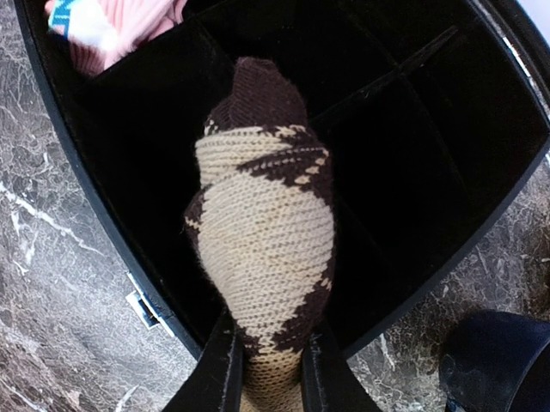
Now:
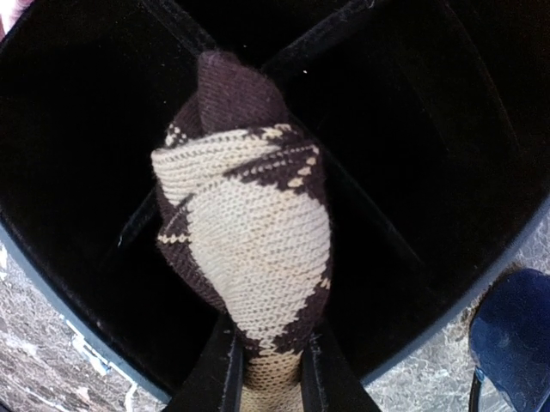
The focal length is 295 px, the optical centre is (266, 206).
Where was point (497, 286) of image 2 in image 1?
[462, 323]
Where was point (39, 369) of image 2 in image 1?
[33, 368]
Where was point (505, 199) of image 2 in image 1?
[449, 229]
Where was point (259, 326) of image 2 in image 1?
moved
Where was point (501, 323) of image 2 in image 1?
[466, 352]
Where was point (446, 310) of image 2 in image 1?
[402, 297]
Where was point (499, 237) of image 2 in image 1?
[442, 251]
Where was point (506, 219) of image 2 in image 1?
[448, 240]
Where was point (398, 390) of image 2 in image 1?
out of view
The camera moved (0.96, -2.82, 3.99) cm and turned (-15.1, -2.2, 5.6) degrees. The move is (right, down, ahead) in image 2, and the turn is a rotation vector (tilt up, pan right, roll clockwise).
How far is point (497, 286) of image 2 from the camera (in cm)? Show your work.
Match in image 1: (462, 323)
Lens distortion: too large to triangulate
Estimated depth ≈ 15.6 cm
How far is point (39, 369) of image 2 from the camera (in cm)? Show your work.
Match in image 1: (33, 368)
Lens distortion: too large to triangulate
Estimated depth ≈ 16.1 cm
